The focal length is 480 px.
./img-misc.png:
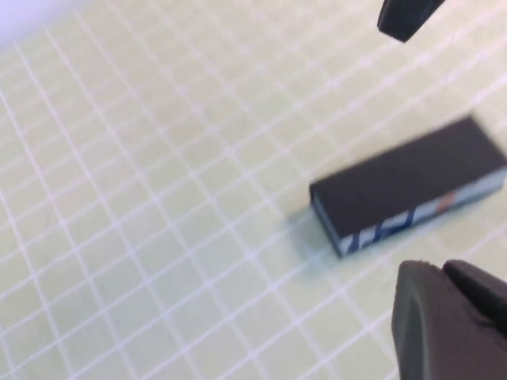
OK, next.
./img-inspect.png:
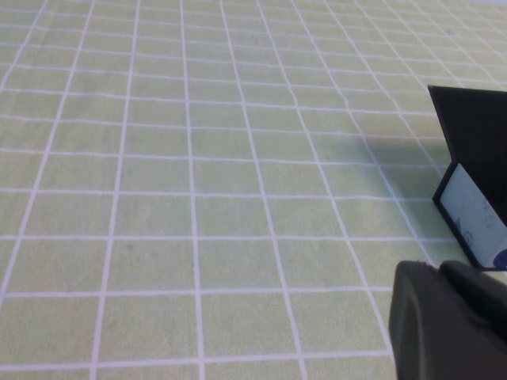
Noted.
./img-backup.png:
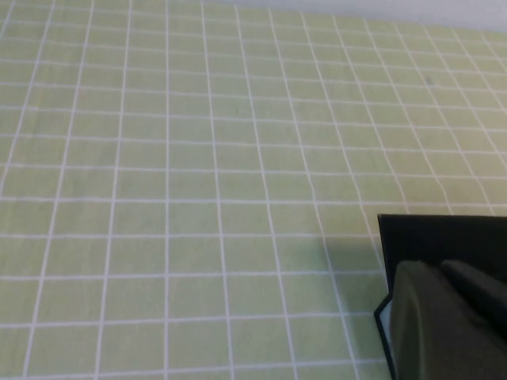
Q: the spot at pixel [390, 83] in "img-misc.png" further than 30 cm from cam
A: Yep
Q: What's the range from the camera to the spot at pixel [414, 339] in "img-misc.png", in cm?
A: 9.8
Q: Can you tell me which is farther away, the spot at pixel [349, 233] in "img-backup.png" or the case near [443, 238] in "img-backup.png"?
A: spot at pixel [349, 233] in "img-backup.png"
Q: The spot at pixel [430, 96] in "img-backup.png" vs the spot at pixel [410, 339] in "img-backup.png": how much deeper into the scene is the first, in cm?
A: 51.8
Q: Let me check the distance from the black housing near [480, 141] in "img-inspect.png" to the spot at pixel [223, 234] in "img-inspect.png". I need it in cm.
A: 18.7
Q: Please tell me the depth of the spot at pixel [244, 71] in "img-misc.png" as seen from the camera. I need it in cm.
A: 59.3
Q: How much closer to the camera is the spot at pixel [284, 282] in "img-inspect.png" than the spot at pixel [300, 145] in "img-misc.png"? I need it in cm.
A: 25.2
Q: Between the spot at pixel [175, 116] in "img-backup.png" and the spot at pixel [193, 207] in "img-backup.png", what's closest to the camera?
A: spot at pixel [193, 207] in "img-backup.png"
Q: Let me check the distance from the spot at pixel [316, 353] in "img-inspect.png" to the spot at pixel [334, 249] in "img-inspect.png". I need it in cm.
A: 7.5
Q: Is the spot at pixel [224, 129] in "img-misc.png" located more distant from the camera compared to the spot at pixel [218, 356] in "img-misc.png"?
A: Yep
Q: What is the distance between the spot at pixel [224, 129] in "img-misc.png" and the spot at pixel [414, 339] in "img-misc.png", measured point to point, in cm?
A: 47.2
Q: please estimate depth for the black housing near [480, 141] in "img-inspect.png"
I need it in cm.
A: 32.8
